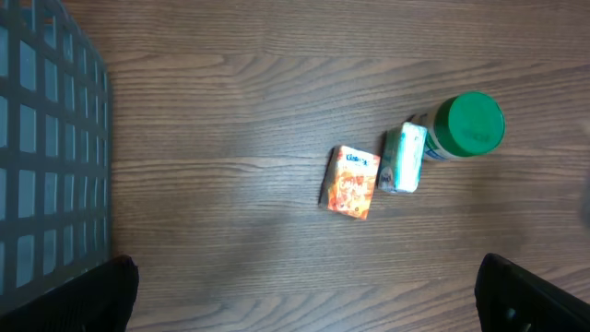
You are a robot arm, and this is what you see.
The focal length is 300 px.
Prompt: Estimate depth: the surface at (187, 159). Report lengths in centimetres. Number only.
Response: 33.8

Prompt: From the camera, how far is the surface at (169, 17), in centimetres? Number only.
Response: 34.6

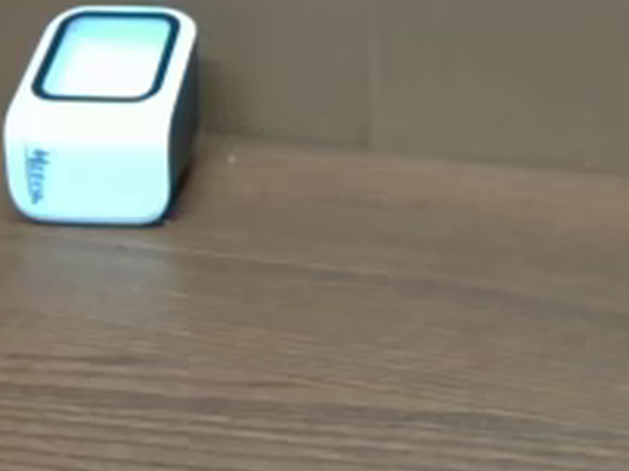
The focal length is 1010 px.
Prompt: Estimate depth: the surface at (289, 435). Report lengths in centimetres. Number only.
Response: 39.6

Prompt: From the camera, how far is the surface at (131, 125), in centimetres? Number only.
Response: 53.5

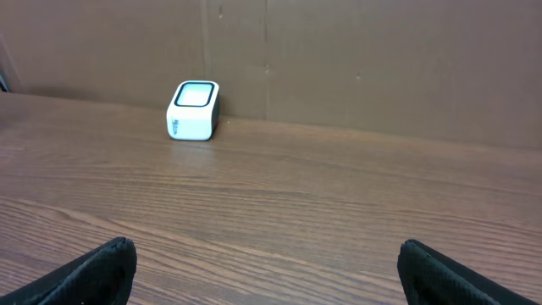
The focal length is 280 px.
Prompt: Estimate depth: the surface at (27, 232). Report lengths in centimetres. Number only.
Response: 33.4

Prompt: From the camera, how far is the surface at (75, 28), in centimetres? Number only.
Response: 67.8

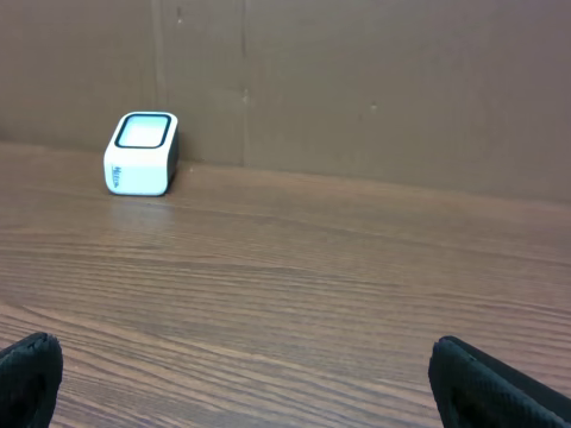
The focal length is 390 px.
Prompt: Estimate depth: the surface at (57, 360). Report lengths in centimetres. Number only.
Response: 9.0

Prompt: From the camera, how far is the surface at (305, 181), in centimetres? Number only.
Response: 60.8

